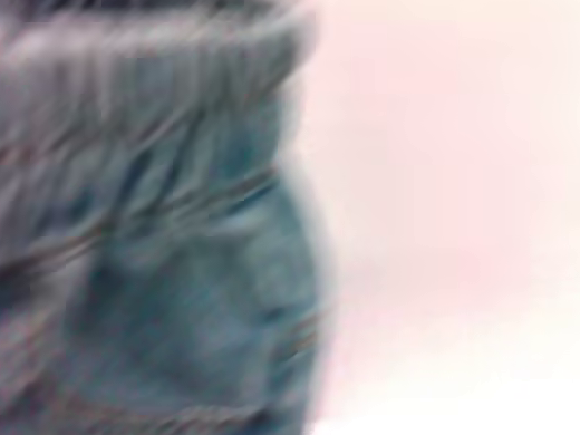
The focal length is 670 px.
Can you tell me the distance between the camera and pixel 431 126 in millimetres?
294

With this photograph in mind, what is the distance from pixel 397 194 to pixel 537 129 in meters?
0.068

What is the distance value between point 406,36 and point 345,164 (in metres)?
0.065

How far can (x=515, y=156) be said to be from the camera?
28.7cm

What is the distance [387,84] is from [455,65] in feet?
0.098

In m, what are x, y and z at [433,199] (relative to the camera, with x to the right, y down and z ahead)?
(0.066, -0.009, 0.309)

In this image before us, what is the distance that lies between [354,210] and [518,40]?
10.6cm

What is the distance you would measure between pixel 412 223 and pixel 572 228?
0.071 m

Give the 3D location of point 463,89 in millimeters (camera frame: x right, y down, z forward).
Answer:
(73, -54, 281)

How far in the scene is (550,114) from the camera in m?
0.275

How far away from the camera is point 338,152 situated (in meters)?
0.311

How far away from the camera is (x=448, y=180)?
30.2 cm

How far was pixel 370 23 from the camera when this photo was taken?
281mm

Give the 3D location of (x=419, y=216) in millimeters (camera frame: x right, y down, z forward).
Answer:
(61, 0, 315)

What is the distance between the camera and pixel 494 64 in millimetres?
273

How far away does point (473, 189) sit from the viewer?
30.0 centimetres

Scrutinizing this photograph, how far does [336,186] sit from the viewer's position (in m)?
0.320
